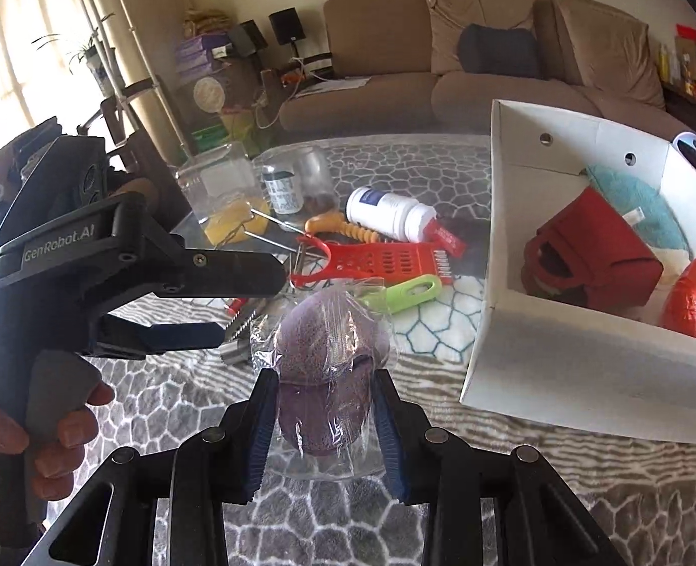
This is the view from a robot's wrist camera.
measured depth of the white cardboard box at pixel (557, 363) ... 116 millimeters.
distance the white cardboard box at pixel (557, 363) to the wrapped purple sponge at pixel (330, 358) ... 104 millimeters.
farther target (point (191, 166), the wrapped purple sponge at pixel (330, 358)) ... Point (191, 166).
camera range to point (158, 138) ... 1359 millimeters.
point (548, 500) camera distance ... 50 millimeters.
